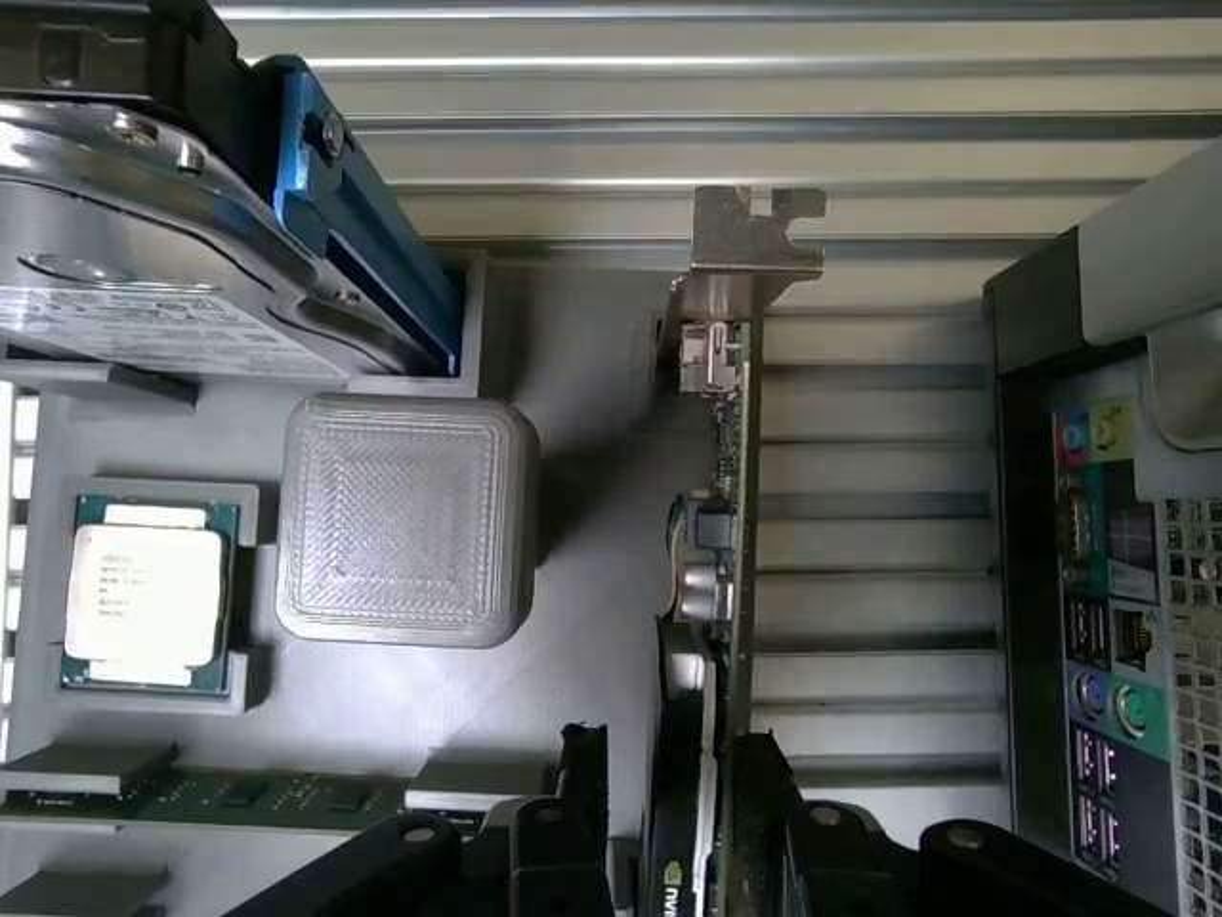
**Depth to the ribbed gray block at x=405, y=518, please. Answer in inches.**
~3.3 in

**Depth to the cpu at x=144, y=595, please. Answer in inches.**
~8.2 in

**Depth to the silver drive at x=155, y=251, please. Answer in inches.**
~4.3 in

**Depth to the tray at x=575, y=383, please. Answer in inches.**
~8.9 in

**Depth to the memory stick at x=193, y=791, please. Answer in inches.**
~8.1 in

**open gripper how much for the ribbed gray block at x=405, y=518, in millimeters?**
~29 mm

